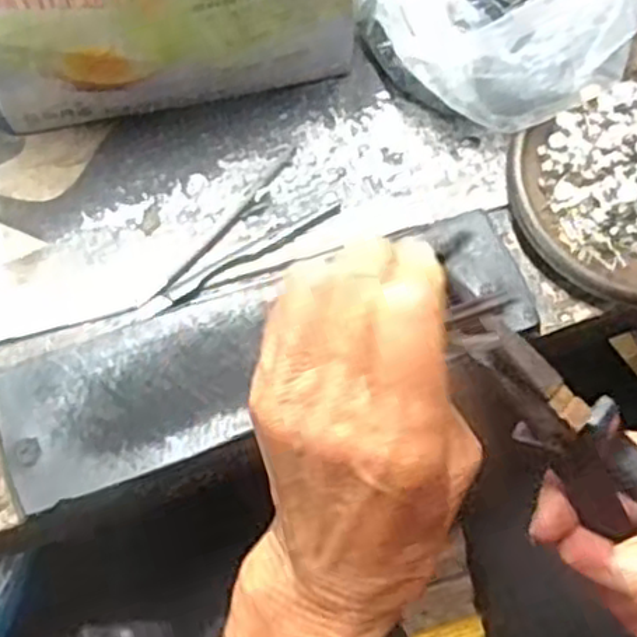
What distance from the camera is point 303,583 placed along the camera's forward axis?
27.0 centimetres

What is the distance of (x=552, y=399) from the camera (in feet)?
0.89

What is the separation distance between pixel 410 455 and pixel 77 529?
0.73m

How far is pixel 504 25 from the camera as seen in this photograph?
36.5 cm

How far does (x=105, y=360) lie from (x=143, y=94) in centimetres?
12.0

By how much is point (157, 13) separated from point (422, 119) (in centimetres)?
13.4

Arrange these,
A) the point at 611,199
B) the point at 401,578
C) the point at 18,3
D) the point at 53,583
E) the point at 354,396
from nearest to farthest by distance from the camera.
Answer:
1. the point at 354,396
2. the point at 401,578
3. the point at 18,3
4. the point at 611,199
5. the point at 53,583

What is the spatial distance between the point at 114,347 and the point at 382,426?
5.94 inches

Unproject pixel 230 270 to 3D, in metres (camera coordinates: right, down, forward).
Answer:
(-0.038, -0.020, 0.370)

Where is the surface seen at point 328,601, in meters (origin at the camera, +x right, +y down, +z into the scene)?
(0.003, 0.085, 0.265)

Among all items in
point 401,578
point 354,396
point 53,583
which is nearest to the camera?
point 354,396

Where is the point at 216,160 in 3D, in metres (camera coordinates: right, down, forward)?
(-0.047, -0.072, 0.394)

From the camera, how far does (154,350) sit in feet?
1.13

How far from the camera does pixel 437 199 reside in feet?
1.26

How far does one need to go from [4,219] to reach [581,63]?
260 millimetres

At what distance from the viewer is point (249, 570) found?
0.28 metres

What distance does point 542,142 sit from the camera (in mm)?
386

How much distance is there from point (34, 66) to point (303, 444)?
0.697ft

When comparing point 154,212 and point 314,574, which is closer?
point 314,574

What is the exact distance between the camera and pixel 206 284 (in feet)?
1.20

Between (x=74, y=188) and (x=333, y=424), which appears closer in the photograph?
(x=333, y=424)

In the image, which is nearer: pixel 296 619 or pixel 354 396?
pixel 354 396

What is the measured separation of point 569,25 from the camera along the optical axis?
0.39 metres
